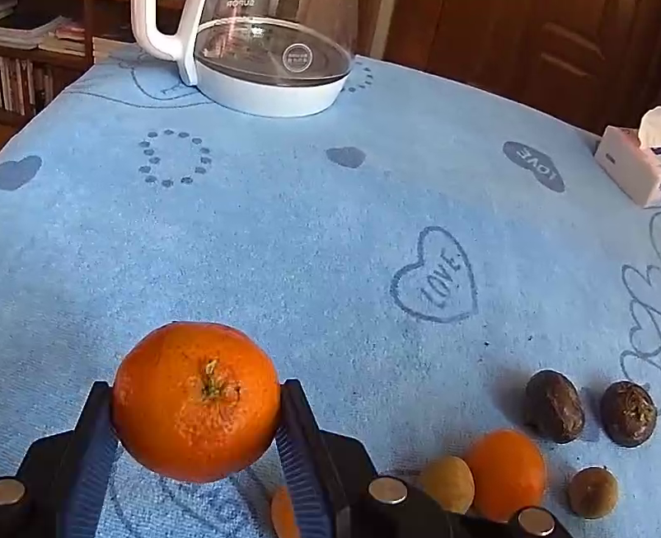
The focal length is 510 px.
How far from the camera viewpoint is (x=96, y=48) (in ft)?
4.346

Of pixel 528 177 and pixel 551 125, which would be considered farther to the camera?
pixel 551 125

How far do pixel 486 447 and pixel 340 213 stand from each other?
0.580 feet

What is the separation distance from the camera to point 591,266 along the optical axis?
0.366m

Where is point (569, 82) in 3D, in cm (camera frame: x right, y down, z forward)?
(71.2, -50.8, 127.0)

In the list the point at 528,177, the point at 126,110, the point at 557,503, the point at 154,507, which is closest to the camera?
the point at 154,507

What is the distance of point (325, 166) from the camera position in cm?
36.0

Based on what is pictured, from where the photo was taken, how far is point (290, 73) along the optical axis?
1.246 feet

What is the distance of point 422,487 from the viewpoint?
0.641ft

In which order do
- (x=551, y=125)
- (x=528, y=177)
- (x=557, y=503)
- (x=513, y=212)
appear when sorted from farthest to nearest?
1. (x=551, y=125)
2. (x=528, y=177)
3. (x=513, y=212)
4. (x=557, y=503)

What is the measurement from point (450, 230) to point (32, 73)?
170.4 centimetres

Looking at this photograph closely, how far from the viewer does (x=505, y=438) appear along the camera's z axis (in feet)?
0.676

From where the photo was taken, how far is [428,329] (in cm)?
27.7

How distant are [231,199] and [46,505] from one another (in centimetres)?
25.6

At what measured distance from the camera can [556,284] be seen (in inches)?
13.31

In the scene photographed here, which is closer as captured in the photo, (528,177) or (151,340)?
(151,340)

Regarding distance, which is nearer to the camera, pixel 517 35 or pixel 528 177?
pixel 528 177

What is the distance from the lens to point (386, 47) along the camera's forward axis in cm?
137.1

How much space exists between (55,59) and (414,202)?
5.043 ft

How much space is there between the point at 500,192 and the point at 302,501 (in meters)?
0.361

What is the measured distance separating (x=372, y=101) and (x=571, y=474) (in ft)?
1.182

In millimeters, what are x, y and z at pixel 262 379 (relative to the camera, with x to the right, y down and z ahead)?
(-14, 24, 107)

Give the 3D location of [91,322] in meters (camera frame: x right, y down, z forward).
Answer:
(-0.110, 0.025, 0.217)
